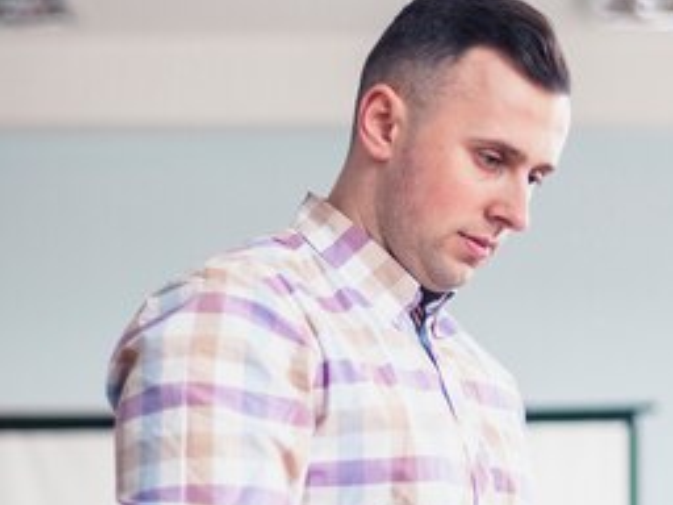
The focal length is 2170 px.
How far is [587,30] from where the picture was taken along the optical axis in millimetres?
4817

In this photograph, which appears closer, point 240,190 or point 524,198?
point 524,198

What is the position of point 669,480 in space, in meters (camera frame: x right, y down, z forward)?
(0.73, 0.50, 4.73)

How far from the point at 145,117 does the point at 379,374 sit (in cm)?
349

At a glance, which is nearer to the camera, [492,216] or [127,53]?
[492,216]

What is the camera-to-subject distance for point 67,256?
195 inches

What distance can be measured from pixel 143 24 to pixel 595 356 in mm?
1250

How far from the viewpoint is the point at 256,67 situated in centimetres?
493

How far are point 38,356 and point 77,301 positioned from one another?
6.0 inches

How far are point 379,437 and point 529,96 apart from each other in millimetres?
289

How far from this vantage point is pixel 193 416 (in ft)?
4.51

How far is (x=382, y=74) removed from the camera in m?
1.63

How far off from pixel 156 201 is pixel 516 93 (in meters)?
3.43

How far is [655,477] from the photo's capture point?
4.73 m

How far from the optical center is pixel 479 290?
482 centimetres

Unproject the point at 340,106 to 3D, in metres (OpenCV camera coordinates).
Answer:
(0.01, -0.33, 4.89)

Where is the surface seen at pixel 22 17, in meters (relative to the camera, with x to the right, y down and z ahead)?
(-0.69, -0.52, 4.79)

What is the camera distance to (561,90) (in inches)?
63.0

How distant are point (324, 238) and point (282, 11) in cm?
321

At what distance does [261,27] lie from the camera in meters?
4.87
